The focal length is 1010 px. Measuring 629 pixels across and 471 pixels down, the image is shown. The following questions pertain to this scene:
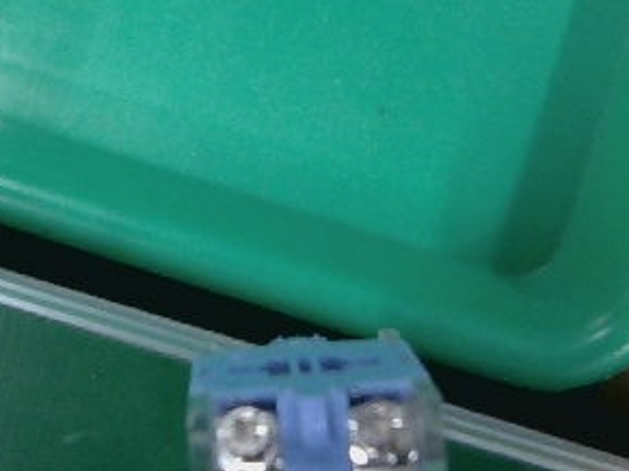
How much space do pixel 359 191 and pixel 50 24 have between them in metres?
0.084

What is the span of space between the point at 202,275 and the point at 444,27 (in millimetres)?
83

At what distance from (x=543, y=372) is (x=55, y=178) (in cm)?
11.3

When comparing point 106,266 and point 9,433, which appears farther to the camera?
point 106,266

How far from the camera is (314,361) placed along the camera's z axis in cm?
14.5

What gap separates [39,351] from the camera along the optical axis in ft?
0.578

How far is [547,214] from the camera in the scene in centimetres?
24.3

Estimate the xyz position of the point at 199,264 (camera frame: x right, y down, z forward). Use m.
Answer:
(-0.024, 0.006, 0.214)

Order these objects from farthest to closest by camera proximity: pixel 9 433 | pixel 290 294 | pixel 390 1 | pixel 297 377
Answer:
pixel 390 1
pixel 290 294
pixel 9 433
pixel 297 377

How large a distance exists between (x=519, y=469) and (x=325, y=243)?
0.068 m

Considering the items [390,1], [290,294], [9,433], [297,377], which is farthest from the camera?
[390,1]

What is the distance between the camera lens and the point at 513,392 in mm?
235

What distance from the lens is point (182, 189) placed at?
23.0 cm

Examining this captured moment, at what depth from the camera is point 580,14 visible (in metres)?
0.240

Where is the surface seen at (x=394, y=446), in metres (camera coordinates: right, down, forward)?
(0.010, 0.027, 0.133)

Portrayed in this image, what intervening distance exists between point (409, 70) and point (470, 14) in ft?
0.064

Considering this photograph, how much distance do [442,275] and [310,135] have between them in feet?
0.147

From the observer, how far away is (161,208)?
219 mm

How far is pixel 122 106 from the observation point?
236 millimetres

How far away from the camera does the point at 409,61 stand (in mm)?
239

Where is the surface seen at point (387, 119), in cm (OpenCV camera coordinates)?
(1.7, -2.8, 24.0)

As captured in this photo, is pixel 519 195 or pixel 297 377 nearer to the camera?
pixel 297 377
